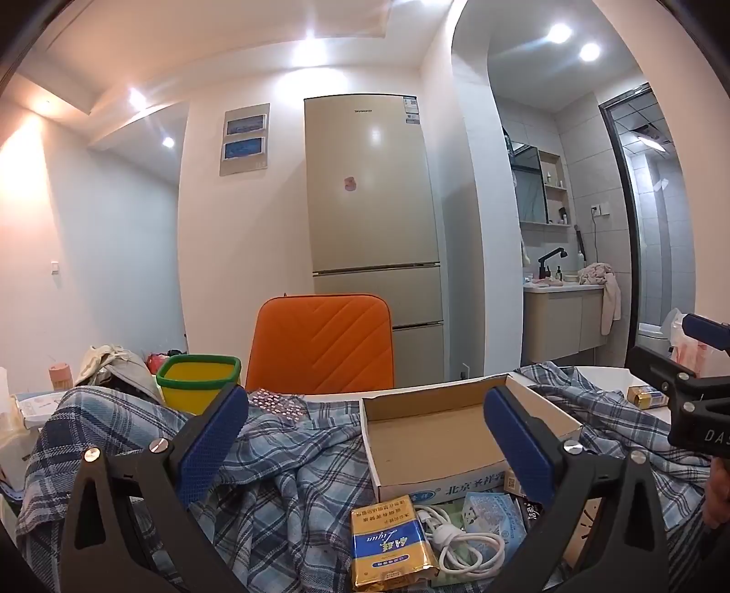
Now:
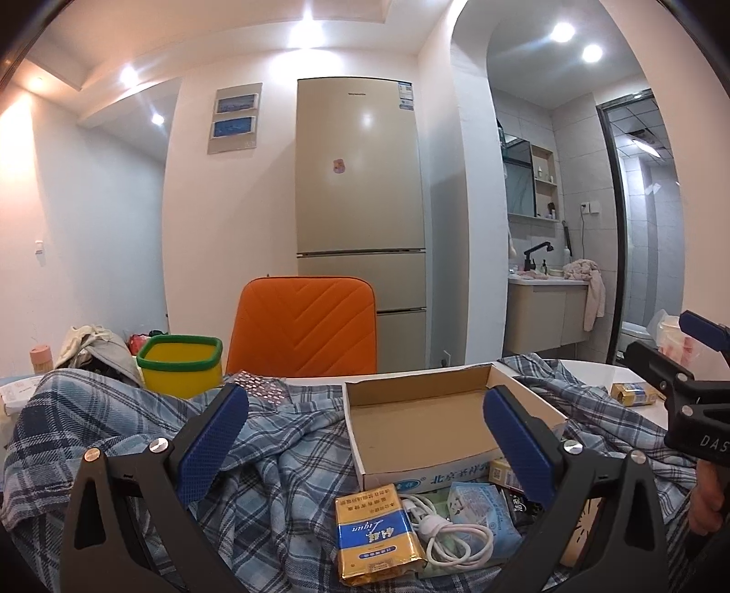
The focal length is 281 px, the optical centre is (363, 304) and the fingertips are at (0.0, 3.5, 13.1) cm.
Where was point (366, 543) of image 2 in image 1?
[379, 553]
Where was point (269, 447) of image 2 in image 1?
[287, 461]
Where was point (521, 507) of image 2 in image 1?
[535, 515]
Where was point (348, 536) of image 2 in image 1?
[362, 546]
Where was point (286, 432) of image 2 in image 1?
[304, 447]
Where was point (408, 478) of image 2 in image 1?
[423, 490]
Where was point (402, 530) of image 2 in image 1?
[415, 539]
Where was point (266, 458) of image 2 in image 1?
[284, 472]
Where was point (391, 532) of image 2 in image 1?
[405, 541]
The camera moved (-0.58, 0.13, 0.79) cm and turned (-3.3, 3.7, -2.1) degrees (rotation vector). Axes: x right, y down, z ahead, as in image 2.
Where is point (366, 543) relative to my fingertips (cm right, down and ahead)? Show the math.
Same point in image 1: (379, 553)
Lens distortion: too large to triangulate
Depth ≈ 14.2 cm
Right of the camera ≈ 0.2 cm
Down from the camera ≈ 16.6 cm
From the fingertips = (right, down, depth) - fingertips = (0.2, 16.6, 14.2) - (0.0, 3.5, 13.1) = (0.2, 13.1, 1.1) cm
Between the fingers? no
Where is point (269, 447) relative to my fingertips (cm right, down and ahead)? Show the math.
Same point in image 1: (287, 461)
Lens distortion: too large to triangulate
Depth ≈ 25.5 cm
Right of the camera ≈ -9.8 cm
Down from the camera ≈ 15.0 cm
From the fingertips = (right, down, depth) - fingertips = (-9.8, 15.0, 25.5) - (0.0, 3.5, 13.1) = (-9.8, 11.5, 12.4) cm
Between the fingers? no
